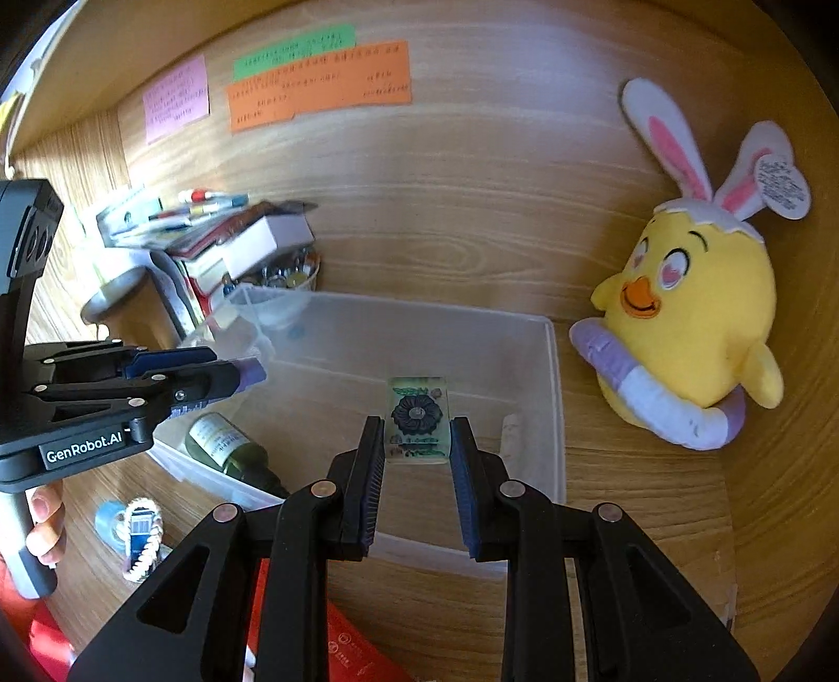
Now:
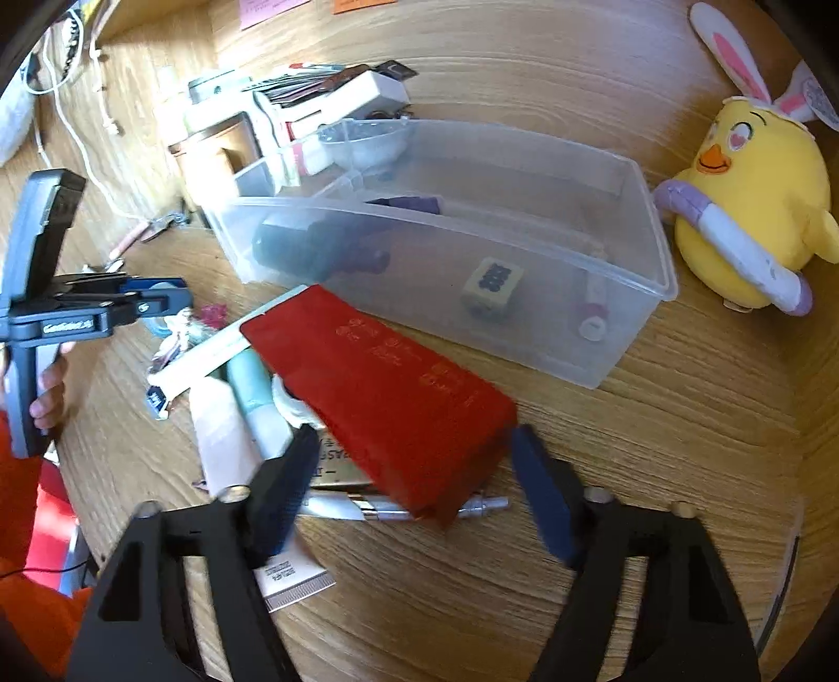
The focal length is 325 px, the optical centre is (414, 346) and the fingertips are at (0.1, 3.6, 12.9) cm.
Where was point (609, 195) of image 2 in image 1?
[523, 357]
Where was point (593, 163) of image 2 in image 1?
[503, 329]
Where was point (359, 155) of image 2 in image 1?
[265, 318]
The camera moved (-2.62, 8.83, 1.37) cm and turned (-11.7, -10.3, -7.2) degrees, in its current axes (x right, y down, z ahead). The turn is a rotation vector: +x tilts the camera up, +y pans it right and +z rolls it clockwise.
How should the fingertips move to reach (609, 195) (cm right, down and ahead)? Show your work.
In image 1: (523, 357)
Lens distortion: too large to triangulate
Depth by eye ≈ 19.0 cm
Right of the camera ≈ 14.5 cm
Down from the camera ≈ -11.3 cm
From the fingertips = (right, down, depth) - fingertips = (14.5, -11.3, 19.0) - (0.1, 3.6, 12.9) = (14.4, -14.9, 6.1) cm
Between the fingers? no
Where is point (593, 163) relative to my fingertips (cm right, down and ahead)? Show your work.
In image 1: (503, 329)
Lens distortion: too large to triangulate
Depth by eye ≈ 18.0 cm
Right of the camera ≈ 12.9 cm
Down from the camera ≈ -13.2 cm
From the fingertips = (right, down, depth) - fingertips = (12.9, -13.2, 18.0) - (0.1, 3.6, 12.9) = (12.8, -16.8, 5.1) cm
Between the fingers? no
